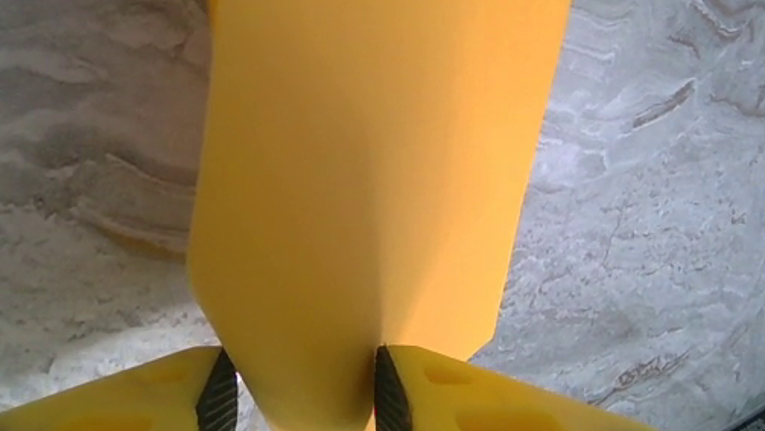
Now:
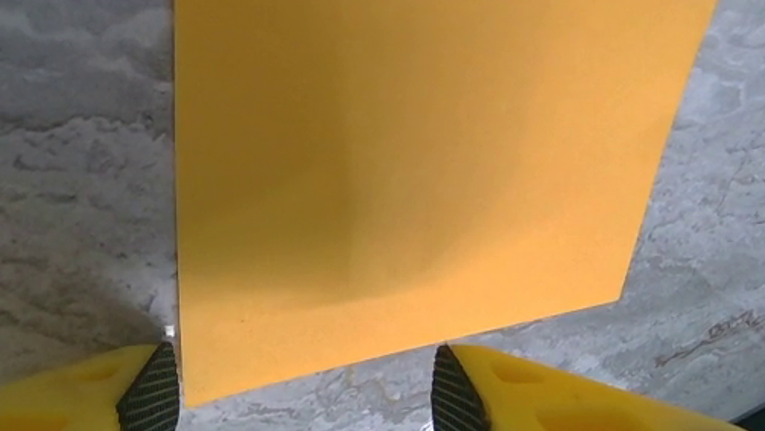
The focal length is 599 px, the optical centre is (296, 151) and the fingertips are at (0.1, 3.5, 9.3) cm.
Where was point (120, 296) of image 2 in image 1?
[19, 359]
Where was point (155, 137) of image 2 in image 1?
[47, 217]
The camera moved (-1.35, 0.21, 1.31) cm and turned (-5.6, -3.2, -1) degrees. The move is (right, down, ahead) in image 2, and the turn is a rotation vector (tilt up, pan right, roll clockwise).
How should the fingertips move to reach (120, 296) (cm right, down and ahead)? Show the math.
Same point in image 1: (19, 359)
Lens distortion: small
With the camera's turn undone = (19, 359) rotated by (5.6, 3.2, 1) degrees = (63, 287)
Disparity in x = 63 - 120 = -57 px
Pixels from centre = 63 - 296 = -233 px
Depth = (focal length * move right - pixels from centre * move ahead) / disparity = (599 * (-1.35) - (-233) * 1.31) / (-57) = (-808.65 - (-305.23)) / (-57) = -503.42 / (-57) = 8.8 cm
Right of the camera = (x - centre x) * depth / focal length = (120 - 296) * 8.8 / 599 = -2.6 cm
Down from the camera = (y - centre y) * depth / focal length = (296 - 151) * 8.8 / 599 = 2.1 cm
From the fingertips = (right, down, depth) - fingertips = (-2.6, 2.1, 8.8) - (0.1, 3.5, 9.3) = (-2.7, -1.4, -0.5) cm
Between the fingers? maybe
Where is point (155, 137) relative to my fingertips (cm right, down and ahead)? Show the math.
Same point in image 1: (47, 217)
Lens distortion: small
With the camera's turn undone = (47, 217) rotated by (5.6, 3.2, 1) degrees = (86, 153)
Disparity in x = 86 - 155 = -69 px
Pixels from centre = 86 - 296 = -210 px
Depth = (focal length * move right - pixels from centre * move ahead) / disparity = (599 * (-1.35) - (-210) * 1.31) / (-69) = (-808.65 - (-275.1)) / (-69) = -533.55 / (-69) = 7.7 cm
Right of the camera = (x - centre x) * depth / focal length = (155 - 296) * 7.7 / 599 = -1.8 cm
Down from the camera = (y - centre y) * depth / focal length = (137 - 151) * 7.7 / 599 = -0.2 cm
From the fingertips = (right, down, depth) - fingertips = (-1.8, -0.2, 7.7) - (0.1, 3.5, 9.3) = (-1.9, -3.7, -1.6) cm
Between the fingers? no
